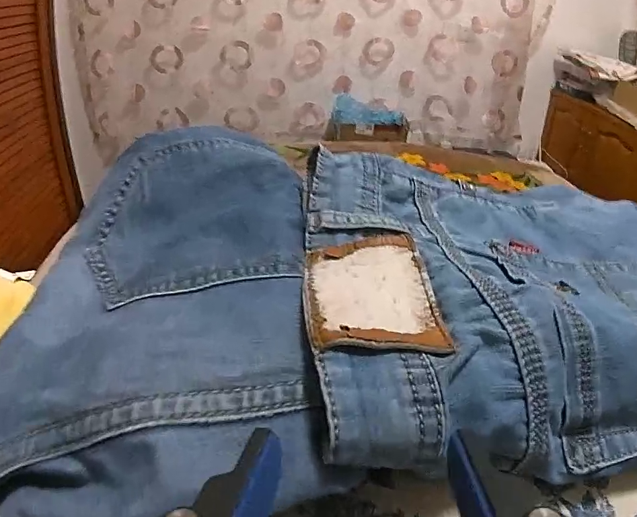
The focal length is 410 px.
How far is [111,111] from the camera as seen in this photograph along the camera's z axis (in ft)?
5.836

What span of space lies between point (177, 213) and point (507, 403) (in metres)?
0.213

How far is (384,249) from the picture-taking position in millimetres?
194

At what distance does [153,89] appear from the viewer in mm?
1759

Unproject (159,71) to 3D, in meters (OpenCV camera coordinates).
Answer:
(-0.757, -0.905, 1.717)

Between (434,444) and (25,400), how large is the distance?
5.90 inches

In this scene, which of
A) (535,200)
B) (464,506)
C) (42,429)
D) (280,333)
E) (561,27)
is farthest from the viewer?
(561,27)

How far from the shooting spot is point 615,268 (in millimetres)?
217

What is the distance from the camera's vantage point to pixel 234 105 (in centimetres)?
186.6

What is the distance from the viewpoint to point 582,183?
1.730m

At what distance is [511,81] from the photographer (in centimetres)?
182.4

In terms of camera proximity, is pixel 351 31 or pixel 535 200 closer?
pixel 535 200

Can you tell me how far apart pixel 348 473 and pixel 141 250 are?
172 mm

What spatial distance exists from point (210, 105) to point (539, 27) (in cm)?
167.1

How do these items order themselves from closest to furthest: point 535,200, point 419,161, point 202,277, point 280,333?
1. point 280,333
2. point 202,277
3. point 535,200
4. point 419,161

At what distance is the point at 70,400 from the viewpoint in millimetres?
122

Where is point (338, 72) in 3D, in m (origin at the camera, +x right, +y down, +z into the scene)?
(0.073, -0.894, 1.832)

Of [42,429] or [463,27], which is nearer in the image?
[42,429]

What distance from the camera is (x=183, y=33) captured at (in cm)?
164.0

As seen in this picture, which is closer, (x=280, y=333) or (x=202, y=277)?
(x=280, y=333)

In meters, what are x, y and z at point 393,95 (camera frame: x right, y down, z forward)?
(0.340, -0.810, 1.902)

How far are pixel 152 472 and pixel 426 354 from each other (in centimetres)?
10.1

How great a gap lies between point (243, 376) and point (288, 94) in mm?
1922
